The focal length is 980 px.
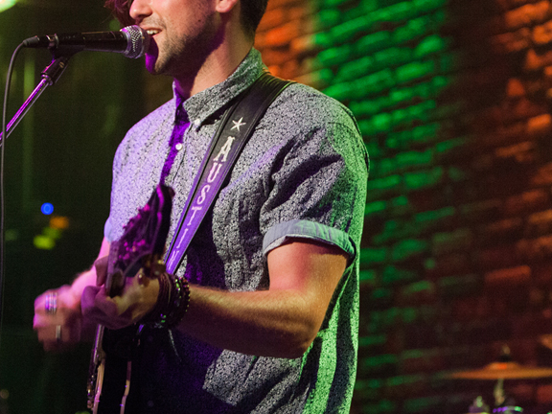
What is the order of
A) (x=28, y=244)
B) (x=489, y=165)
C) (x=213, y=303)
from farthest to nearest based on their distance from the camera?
(x=28, y=244), (x=489, y=165), (x=213, y=303)

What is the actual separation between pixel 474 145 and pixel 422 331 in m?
0.91

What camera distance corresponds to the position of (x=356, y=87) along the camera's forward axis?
16.6ft

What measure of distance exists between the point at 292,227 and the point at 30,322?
174 inches

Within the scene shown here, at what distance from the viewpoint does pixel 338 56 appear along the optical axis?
203 inches

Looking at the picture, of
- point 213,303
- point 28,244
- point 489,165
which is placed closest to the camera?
point 213,303

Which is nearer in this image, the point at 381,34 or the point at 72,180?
the point at 381,34

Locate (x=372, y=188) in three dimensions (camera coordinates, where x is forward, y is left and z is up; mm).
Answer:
(4919, -484, 94)

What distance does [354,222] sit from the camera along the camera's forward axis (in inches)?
71.6

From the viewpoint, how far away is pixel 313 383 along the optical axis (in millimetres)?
1763

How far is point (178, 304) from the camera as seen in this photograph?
1.51 m

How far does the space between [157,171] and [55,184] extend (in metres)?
4.01

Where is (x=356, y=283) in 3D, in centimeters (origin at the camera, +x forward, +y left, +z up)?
(189, -15, -15)

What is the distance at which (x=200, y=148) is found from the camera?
6.63 ft

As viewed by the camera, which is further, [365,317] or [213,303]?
[365,317]

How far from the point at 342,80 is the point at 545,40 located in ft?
3.72

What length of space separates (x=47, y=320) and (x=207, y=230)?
342mm

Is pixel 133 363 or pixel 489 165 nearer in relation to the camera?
pixel 133 363

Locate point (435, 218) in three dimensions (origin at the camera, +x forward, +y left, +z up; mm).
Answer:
(4655, -760, -53)

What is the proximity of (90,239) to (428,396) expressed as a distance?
234cm

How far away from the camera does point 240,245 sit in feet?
5.99

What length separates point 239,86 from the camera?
207 cm

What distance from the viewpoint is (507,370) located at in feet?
12.6
